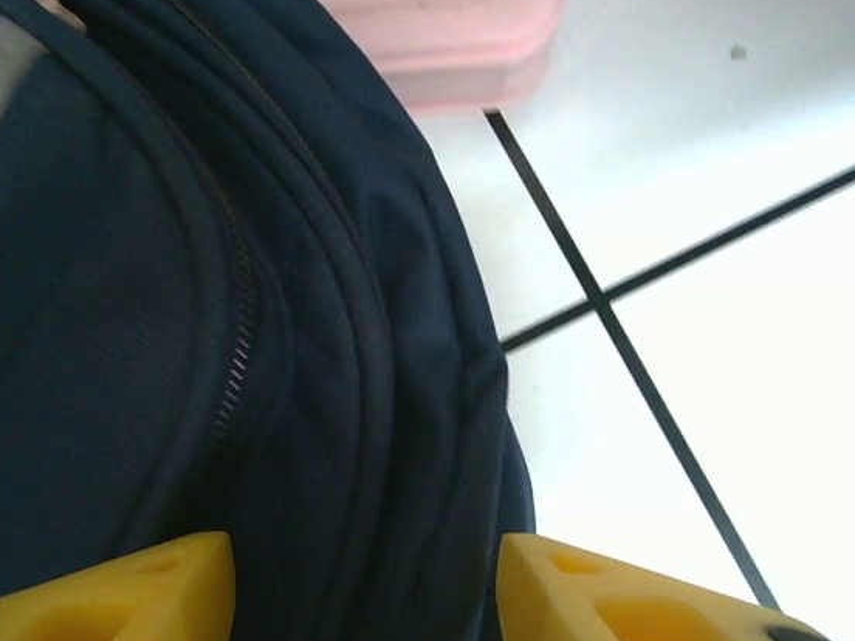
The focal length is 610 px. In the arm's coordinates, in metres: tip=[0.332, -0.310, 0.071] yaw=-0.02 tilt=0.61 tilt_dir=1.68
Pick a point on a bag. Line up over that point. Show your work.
Bag: pixel (305, 352)
Going straight down, the gripper lands at: (373, 544)
Offset right in the picture: about -0.013 m
Offset up in the picture: about 0.035 m
Picture right, in the arm's axes = (cos(yaw), sin(yaw)) = (cos(-0.02), sin(-0.02)) = (1.000, -0.020)
Picture up, in the arm's axes = (-sin(yaw), cos(yaw)) = (0.020, 1.000)
Move = offset right * picture right + offset up * picture up = -0.013 * (1.000, -0.020) + 0.035 * (0.020, 1.000) = (-0.012, 0.035) m
Target = tip + move = (0.332, -0.310) + (-0.012, 0.035) = (0.320, -0.275) m
Length of the move = sqrt((-0.012)^2 + 0.035^2) = 0.037 m
Lined up before the move (within 0.02 m)? 0.037 >= 0.02, so no
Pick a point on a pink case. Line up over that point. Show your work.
Pink case: pixel (457, 34)
Going straight down, the gripper lands at: (373, 544)
Offset right in the picture: about 0.019 m
Offset up in the picture: about 0.114 m
Picture right, in the arm's axes = (cos(yaw), sin(yaw)) = (cos(-0.02), sin(-0.02)) = (1.000, -0.020)
Picture up, in the arm's axes = (-sin(yaw), cos(yaw)) = (0.020, 1.000)
Move = offset right * picture right + offset up * picture up = 0.019 * (1.000, -0.020) + 0.114 * (0.020, 1.000) = (0.021, 0.114) m
Target = tip + move = (0.332, -0.310) + (0.021, 0.114) = (0.353, -0.196) m
Length of the move = sqrt(0.021^2 + 0.114^2) = 0.116 m
Lined up before the move (within 0.02 m)? 0.116 >= 0.02, so no
